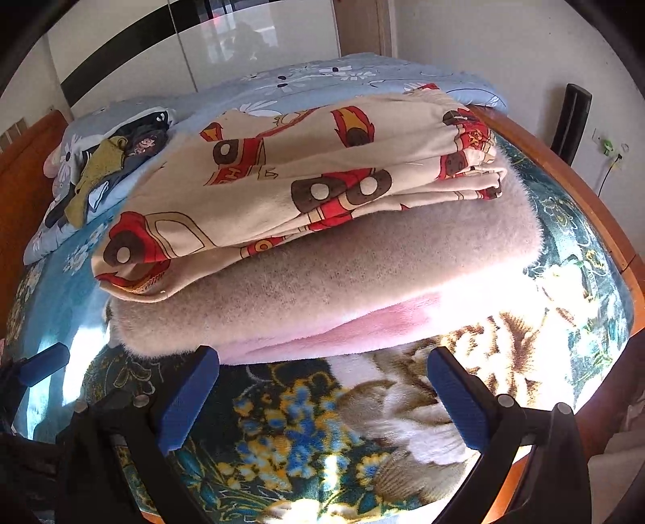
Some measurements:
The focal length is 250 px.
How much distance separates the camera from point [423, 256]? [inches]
4.9 in
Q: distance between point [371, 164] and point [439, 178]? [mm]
36 mm
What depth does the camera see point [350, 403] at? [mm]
180 mm
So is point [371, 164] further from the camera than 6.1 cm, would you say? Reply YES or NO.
YES
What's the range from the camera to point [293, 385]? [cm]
19.4 cm
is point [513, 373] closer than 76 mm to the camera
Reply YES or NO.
NO
